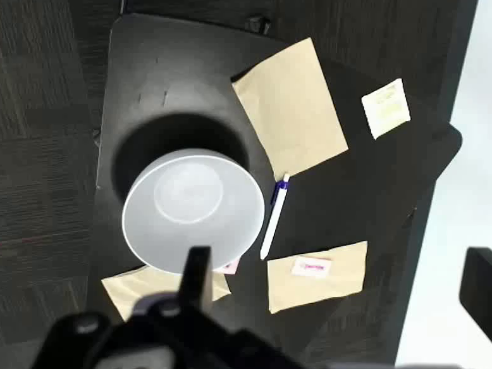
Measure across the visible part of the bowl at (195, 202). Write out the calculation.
Actual span ≈ 16.7 cm
Edges: (122, 220), (262, 199)
Span in the image = √((262 - 122)² + (220 - 199)²) = 142 px
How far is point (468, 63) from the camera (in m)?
1.570
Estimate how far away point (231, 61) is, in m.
0.528
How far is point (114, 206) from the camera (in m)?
0.592
